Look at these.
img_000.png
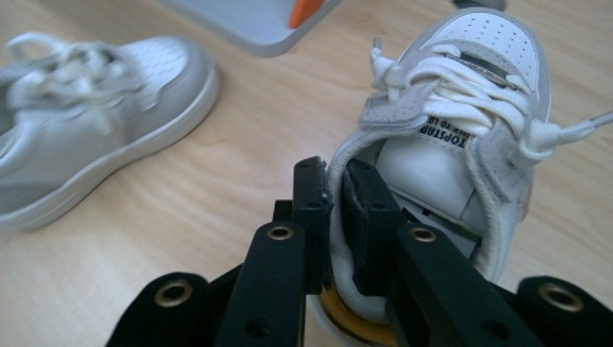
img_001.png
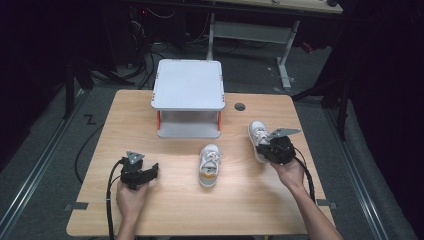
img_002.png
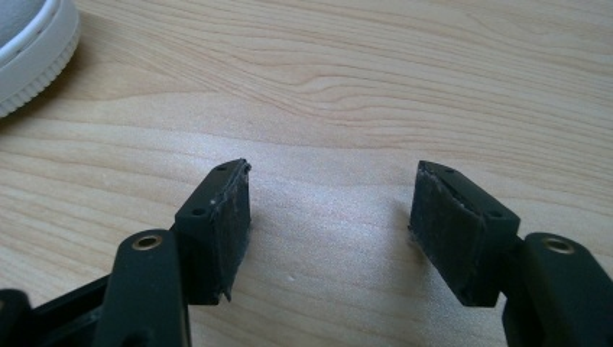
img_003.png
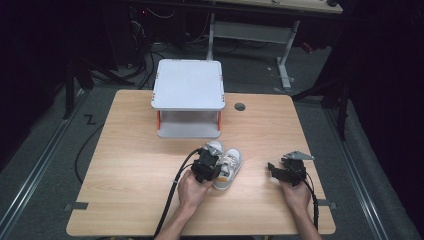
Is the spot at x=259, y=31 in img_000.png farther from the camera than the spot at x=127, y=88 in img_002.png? Yes.
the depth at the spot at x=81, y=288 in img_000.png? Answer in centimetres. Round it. About 17 cm.
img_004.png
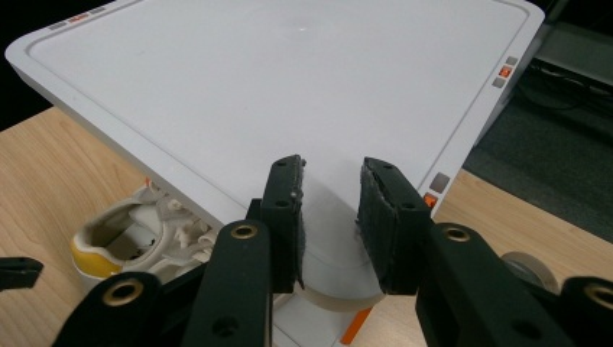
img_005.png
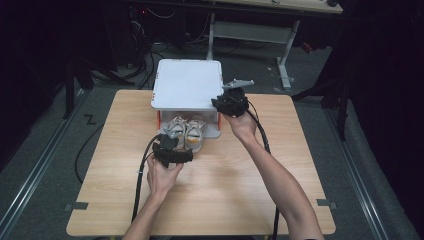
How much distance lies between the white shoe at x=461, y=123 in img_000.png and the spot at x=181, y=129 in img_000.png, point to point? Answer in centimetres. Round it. About 17 cm.
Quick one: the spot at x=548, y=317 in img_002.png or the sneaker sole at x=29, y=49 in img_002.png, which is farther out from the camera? The sneaker sole at x=29, y=49 in img_002.png.
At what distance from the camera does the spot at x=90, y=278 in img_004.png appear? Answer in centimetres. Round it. About 19 cm.
